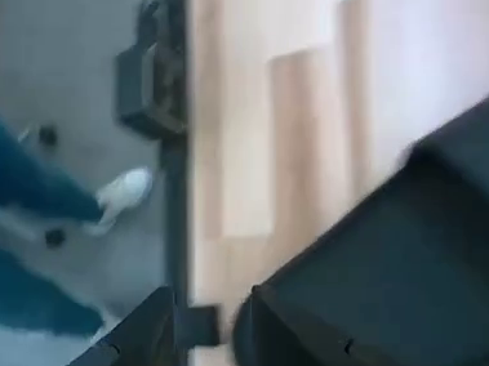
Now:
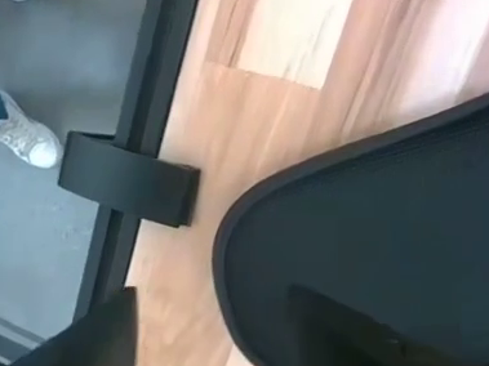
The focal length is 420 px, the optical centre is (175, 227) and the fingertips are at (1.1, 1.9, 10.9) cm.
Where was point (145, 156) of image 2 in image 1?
[181, 307]
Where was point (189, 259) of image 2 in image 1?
out of view
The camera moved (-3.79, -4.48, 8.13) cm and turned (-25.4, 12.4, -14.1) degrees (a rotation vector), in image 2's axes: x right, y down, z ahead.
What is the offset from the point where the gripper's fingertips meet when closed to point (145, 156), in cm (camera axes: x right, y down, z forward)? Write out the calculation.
Same point in image 1: (181, 307)
Lens distortion: small
Corrected for the turn = (181, 307) rotated by (25.4, -12.4, 14.1) degrees = (91, 105)
Shift in x = 91 − 145 = -54 px
Pixels from centre = 91 − 175 = -84 px
Depth = (focal length × move right − pixels from centre × move ahead) / shift = (420 × (-3.79) − (-84) × 8.13) / (-54) = (-1591.8 − (-682.92)) / (-54) = -908.88 / (-54) = 16.8 cm
Right of the camera = (x − centre x) × depth / focal length = (145 − 175) × 16.8 / 420 = -1.2 cm
Down from the camera = (y − centre y) × depth / focal length = (156 − 227) × 16.8 / 420 = -2.8 cm
Offset = (right, down, depth) − fingertips = (-1.2, -2.8, 16.8) − (1.1, 1.9, 10.9) = (-2.3, -4.7, 5.9) cm
If I closed now, would that point be between the fingertips? no
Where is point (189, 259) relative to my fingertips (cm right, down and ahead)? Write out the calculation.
Same point in image 1: out of view, so can't triangulate
Depth by eye ≈ 18.0 cm
Right of the camera = (x − centre x) × depth / focal length = (189 − 175) × 18.0 / 420 = 0.6 cm
Down from the camera = (y − centre y) × depth / focal length = (259 − 227) × 18.0 / 420 = 1.4 cm
Offset = (right, down, depth) − fingertips = (0.6, 1.4, 18.0) − (1.1, 1.9, 10.9) = (-0.5, -0.5, 7.1) cm
If I closed now, would that point be between the fingertips? no
